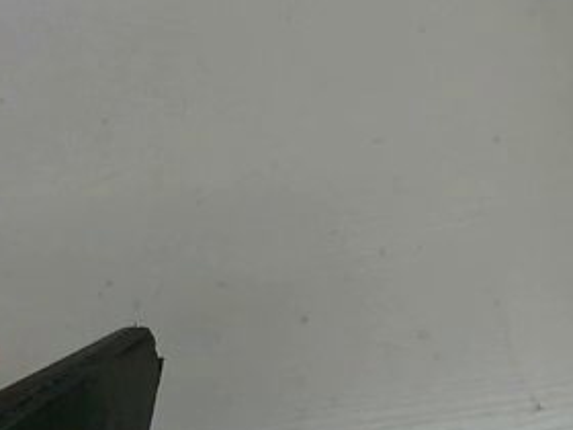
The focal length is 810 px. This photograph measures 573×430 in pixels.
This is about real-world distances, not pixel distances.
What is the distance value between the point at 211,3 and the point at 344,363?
25.2 cm

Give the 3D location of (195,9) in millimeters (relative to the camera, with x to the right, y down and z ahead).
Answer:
(-55, -128, 521)

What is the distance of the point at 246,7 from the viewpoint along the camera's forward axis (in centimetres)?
52.0

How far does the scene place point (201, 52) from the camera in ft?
1.65

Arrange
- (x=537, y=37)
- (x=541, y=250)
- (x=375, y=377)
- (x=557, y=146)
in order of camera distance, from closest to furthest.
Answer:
(x=375, y=377) < (x=541, y=250) < (x=557, y=146) < (x=537, y=37)

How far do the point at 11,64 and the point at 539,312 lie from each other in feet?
1.10

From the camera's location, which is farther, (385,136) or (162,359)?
(385,136)

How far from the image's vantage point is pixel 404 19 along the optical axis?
0.51m

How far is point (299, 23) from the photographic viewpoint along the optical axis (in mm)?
512

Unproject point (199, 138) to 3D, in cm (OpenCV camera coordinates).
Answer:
(-4.8, -4.3, 47.1)

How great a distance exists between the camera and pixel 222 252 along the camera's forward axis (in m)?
0.43

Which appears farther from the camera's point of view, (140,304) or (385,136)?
(385,136)

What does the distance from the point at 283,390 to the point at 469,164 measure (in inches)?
6.48

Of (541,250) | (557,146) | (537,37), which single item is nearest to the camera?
(541,250)

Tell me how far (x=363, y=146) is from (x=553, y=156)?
110mm

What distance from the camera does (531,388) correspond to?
38.3 centimetres

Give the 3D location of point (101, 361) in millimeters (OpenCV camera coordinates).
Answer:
(-28, 22, 128)

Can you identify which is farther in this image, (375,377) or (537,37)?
(537,37)

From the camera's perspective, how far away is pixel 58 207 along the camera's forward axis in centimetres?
45.3

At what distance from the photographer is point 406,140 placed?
1.516ft

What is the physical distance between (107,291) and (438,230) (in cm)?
17.4

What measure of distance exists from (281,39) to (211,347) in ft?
0.66

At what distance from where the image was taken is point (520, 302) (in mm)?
407
